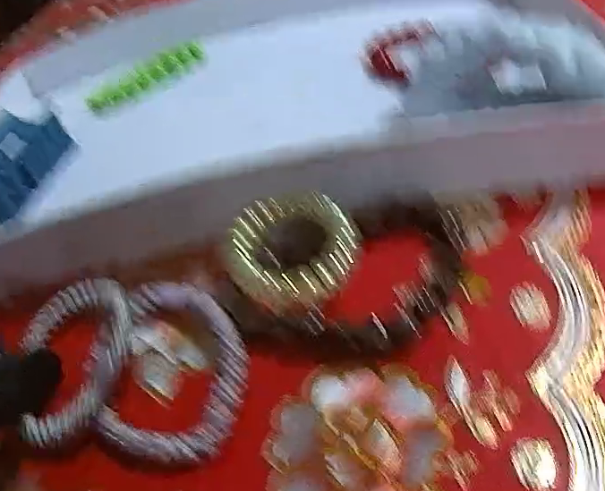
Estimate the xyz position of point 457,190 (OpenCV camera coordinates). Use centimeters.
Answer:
(5.2, -2.0, 18.4)

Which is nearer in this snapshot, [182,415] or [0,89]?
[182,415]

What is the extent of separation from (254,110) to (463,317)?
0.154 meters

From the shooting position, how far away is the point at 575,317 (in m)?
0.145

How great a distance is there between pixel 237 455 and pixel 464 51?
144 mm

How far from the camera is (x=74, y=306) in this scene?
0.190 metres

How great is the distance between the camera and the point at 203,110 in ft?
0.897

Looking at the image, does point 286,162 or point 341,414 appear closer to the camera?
point 341,414

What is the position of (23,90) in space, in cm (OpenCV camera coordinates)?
(-20.1, -11.8, 35.1)

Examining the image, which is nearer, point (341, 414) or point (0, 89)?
point (341, 414)

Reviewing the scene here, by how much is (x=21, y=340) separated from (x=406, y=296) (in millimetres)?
146

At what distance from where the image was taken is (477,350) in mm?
145

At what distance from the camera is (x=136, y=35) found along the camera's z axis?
344 millimetres

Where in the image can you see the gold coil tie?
[291,254]

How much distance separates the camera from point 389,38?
10.77 inches

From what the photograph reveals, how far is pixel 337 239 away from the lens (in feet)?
0.552

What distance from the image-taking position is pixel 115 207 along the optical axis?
7.20 inches
